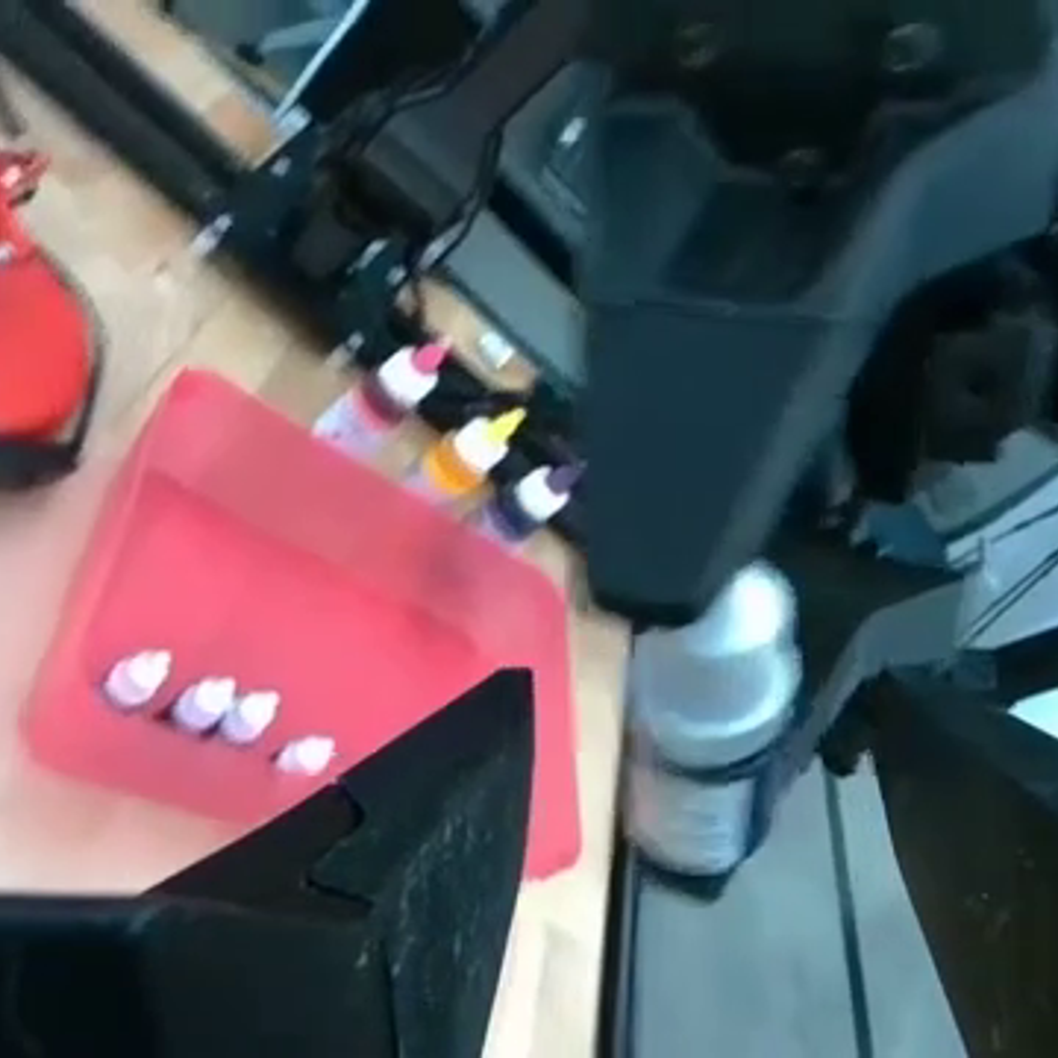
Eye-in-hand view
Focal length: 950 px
If the arm reached for the image centre instead of the bottle at x=715, y=671, which way would it be off from the bottle at x=715, y=671, left or right? Left.
If the bottle at x=715, y=671 swapped spots with whatever lies at the centre of the frame, would the bottle at x=715, y=671 head right or left? Left.
Sorting by position in the frame with the highest in the image listed first, which of the bottle at x=715, y=671 or the cap at x=407, y=371 comes first? The cap.
If a flash went off at the camera, which object would its light reach first, the bottle at x=715, y=671 or the cap at x=407, y=371? The bottle.
Counting pixel rows from the top of the image, which of the cap at x=407, y=371 or the bottle at x=715, y=671 has the lower row index? The cap.
